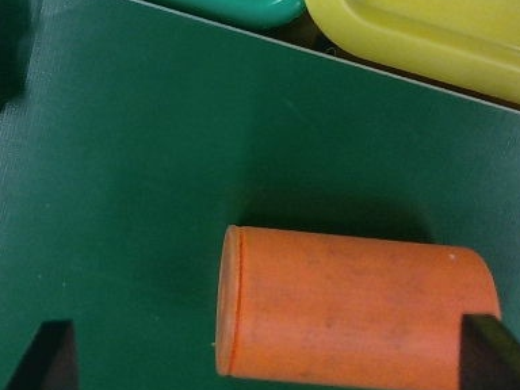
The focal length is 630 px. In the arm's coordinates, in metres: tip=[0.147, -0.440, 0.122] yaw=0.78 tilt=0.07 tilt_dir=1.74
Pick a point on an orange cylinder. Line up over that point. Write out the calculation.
Orange cylinder: pixel (356, 320)
Going straight down, the gripper lands at: (256, 305)
Error right in the picture ≈ 0.028 m
Error up in the picture ≈ -0.006 m
Picture right, in the arm's axes = (cos(yaw), sin(yaw)) = (cos(0.78), sin(0.78)) = (0.711, 0.703)
Picture up, in the arm's axes = (-sin(yaw), cos(yaw)) = (-0.703, 0.711)
Move = error right × picture right + error up × picture up = 0.028 × (0.711, 0.703) + (-0.006) × (-0.703, 0.711) = (0.024, 0.015) m
Goal = tip + move = (0.147, -0.440) + (0.024, 0.015) = (0.171, -0.425) m
Length of the move = √(0.024² + 0.015²) = 0.028 m
Lined up before the move (within 0.02 m)? 0.028 ≥ 0.02, so no
